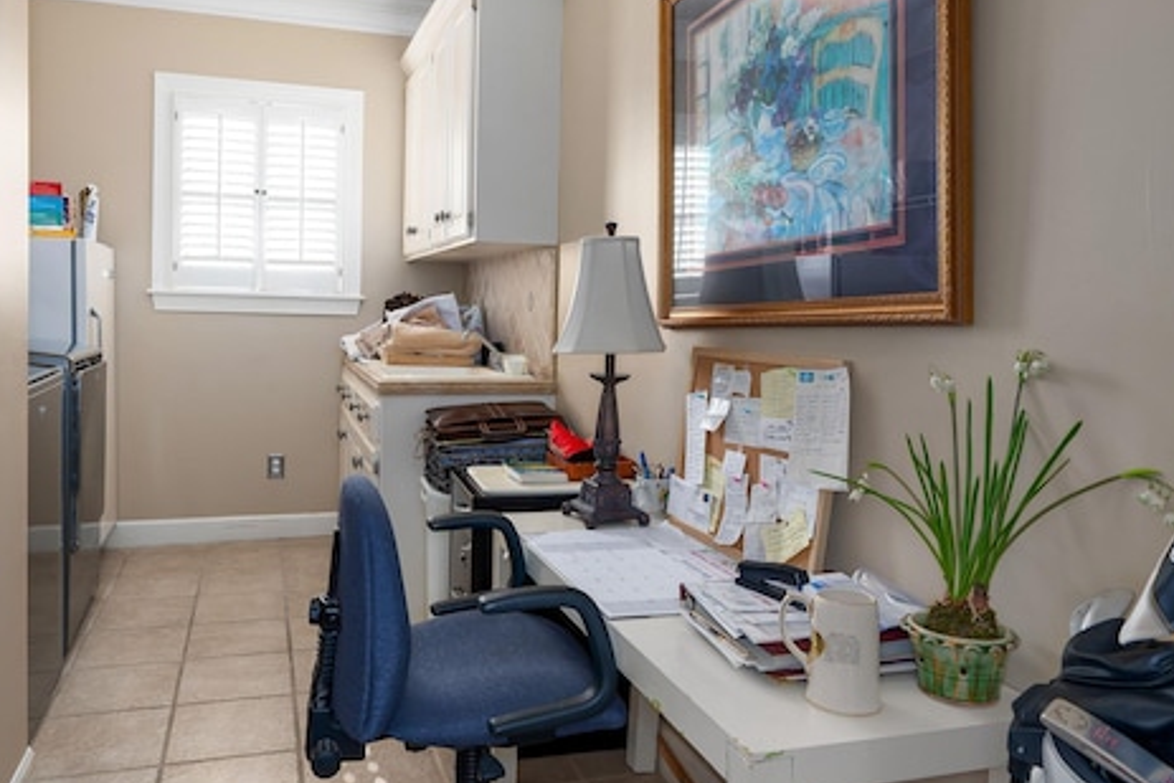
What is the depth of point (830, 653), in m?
1.062
